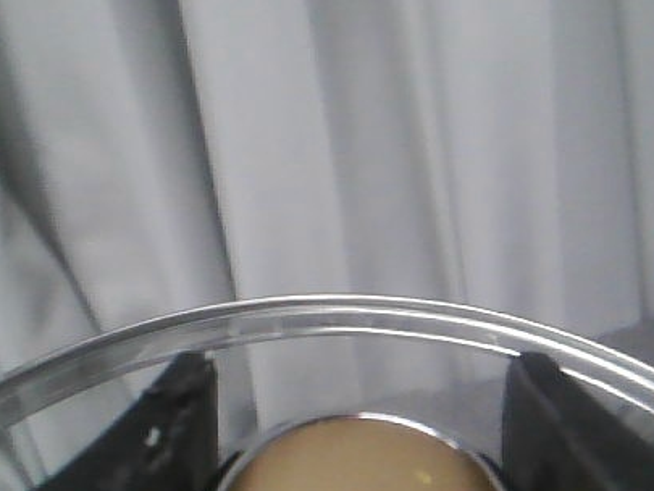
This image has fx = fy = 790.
> If I'm looking through this camera, how far away is the point at x=506, y=228 (millimetres)? No need to be exact.
about 587 millimeters
> Say the depth of the point at x=99, y=180. In millimetres, please. No need to be exact.
about 538 millimeters
> Estimate depth: the point at x=570, y=91. In millimetres, please. No need to be exact.
about 553 millimeters
> I'd like to know the distance between the point at x=496, y=349 and the point at x=506, y=228. In millimetres, please. No need to be exact.
about 383 millimeters
> farther from camera: the point at x=496, y=349 or the point at x=188, y=10?
the point at x=188, y=10
